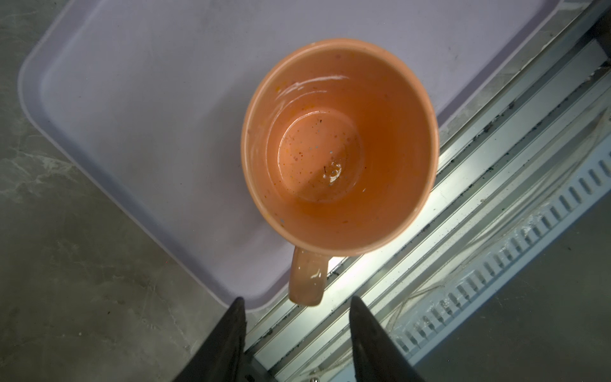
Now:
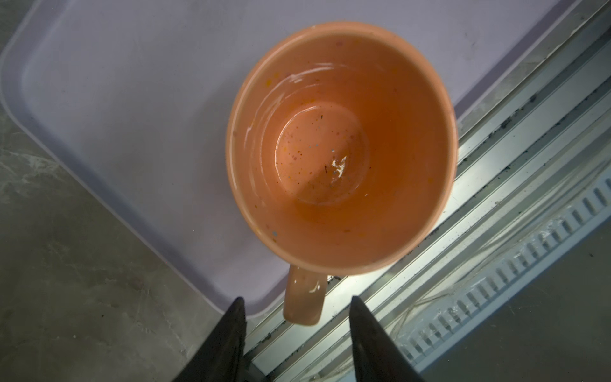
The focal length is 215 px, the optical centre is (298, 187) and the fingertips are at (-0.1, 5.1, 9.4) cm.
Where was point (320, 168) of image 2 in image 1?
[320, 168]
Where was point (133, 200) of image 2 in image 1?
[142, 199]
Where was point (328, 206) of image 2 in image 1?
[327, 203]
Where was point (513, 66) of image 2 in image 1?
[491, 76]
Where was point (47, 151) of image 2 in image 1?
[63, 152]
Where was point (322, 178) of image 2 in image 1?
[321, 178]
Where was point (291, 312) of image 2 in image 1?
[295, 294]
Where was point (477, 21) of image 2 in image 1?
[459, 37]
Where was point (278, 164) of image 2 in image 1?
[281, 164]
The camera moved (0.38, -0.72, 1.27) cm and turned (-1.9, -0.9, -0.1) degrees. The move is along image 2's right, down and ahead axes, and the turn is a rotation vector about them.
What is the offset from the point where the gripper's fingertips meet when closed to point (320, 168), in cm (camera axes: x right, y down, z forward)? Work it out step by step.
Match in image 1: (320, 168)
Lens distortion: small
Corrected for the turn = (320, 168) rotated by (1.9, 0.9, 0.1) degrees = (324, 161)
Shift in y = 161 - 168 = -7 px, too small to triangulate
Estimated depth ~ 14.2 cm
Right of the camera = (x - centre x) * depth / focal length = (320 - 298) * 14.2 / 215 = 1.5 cm
Down from the camera = (y - centre y) * depth / focal length = (168 - 187) * 14.2 / 215 = -1.3 cm
Offset = (right, down, depth) - fingertips = (1.5, -1.3, 14.2) - (-0.1, 5.1, 9.4) = (1.6, -6.4, 4.8) cm
Between the fingers? no
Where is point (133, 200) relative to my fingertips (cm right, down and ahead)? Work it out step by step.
Match in image 1: (142, 199)
Lens distortion: small, but non-square pixels can throw off triangulation
Estimated depth ~ 18.1 cm
Right of the camera = (x - centre x) * depth / focal length = (133 - 298) * 18.1 / 215 = -13.9 cm
Down from the camera = (y - centre y) * depth / focal length = (200 - 187) * 18.1 / 215 = 1.1 cm
Offset = (right, down, depth) - fingertips = (-13.9, 1.1, 18.1) - (-0.1, 5.1, 9.4) = (-13.8, -4.0, 8.7) cm
Between the fingers? no
